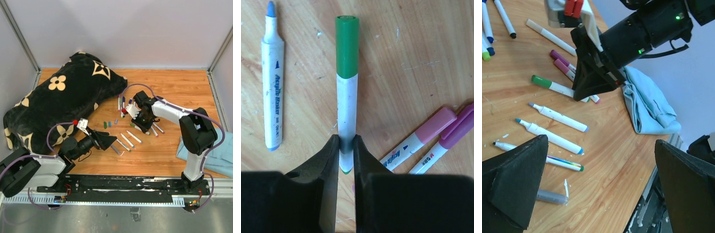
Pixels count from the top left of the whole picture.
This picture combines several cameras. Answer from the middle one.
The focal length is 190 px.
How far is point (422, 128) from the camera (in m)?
0.144
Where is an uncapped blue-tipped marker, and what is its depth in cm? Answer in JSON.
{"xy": [272, 82], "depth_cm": 12.1}
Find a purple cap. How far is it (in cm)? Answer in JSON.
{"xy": [464, 123], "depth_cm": 13.3}
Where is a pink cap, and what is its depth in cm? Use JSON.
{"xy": [435, 125], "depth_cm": 13.7}
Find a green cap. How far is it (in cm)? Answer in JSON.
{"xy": [347, 46], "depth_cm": 9.6}
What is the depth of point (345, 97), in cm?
11.5
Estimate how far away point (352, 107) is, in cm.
12.0
